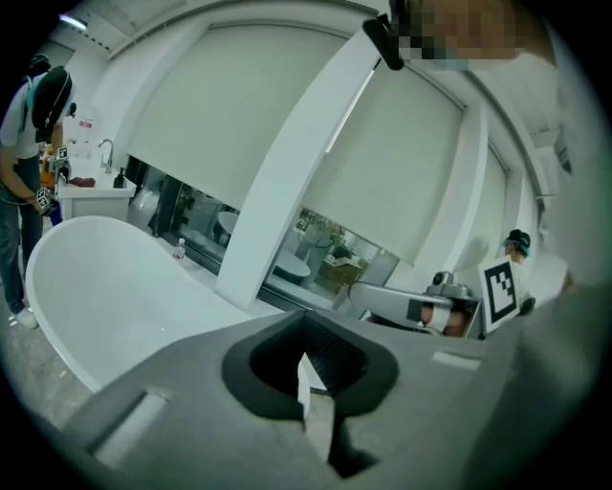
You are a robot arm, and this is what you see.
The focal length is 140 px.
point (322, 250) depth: 116.5 centimetres.
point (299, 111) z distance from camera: 53.0 centimetres.
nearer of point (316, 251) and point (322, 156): Point (322, 156).
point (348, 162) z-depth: 71.6 centimetres.
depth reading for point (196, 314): 63.6 centimetres.
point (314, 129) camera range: 54.8 centimetres.
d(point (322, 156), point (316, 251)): 71.5 centimetres.
